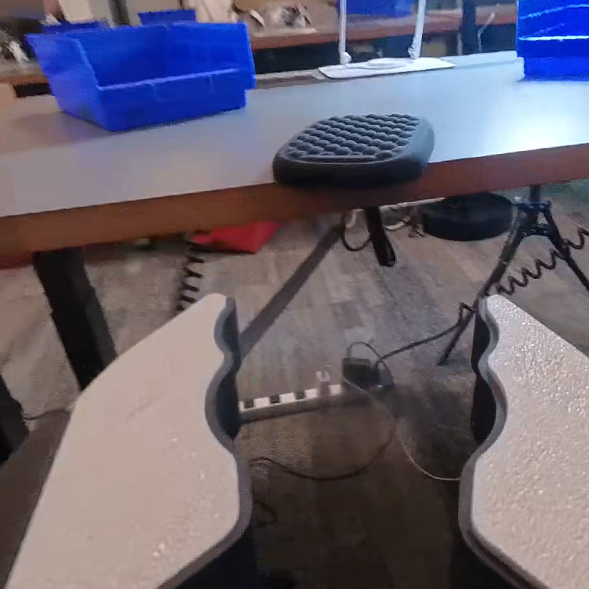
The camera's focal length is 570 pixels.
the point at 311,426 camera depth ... 135.5 cm.
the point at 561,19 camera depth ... 100.1 cm.
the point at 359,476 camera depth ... 118.2 cm.
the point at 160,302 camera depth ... 206.1 cm.
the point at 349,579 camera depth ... 96.7 cm.
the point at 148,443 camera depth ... 8.6 cm.
